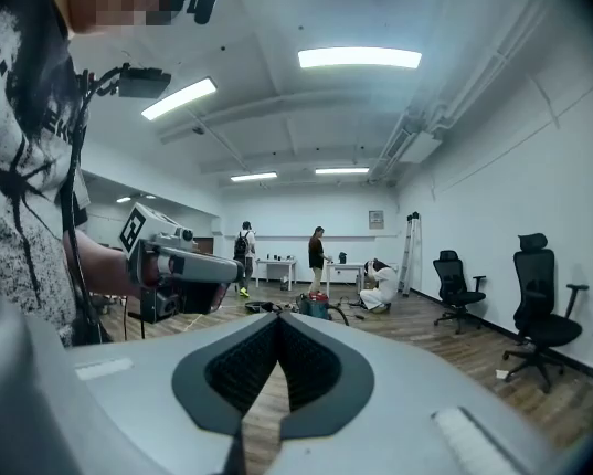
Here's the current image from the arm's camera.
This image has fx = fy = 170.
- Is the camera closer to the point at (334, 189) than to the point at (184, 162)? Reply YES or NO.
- NO
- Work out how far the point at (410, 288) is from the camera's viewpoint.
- Approx. 369 centimeters
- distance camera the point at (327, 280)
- Approx. 369 centimeters
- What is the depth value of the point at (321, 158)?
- Approx. 378 centimeters
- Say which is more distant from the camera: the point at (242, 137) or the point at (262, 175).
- The point at (262, 175)
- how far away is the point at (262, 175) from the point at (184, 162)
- Approx. 216 centimeters
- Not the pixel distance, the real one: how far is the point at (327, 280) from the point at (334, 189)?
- Approx. 269 centimeters
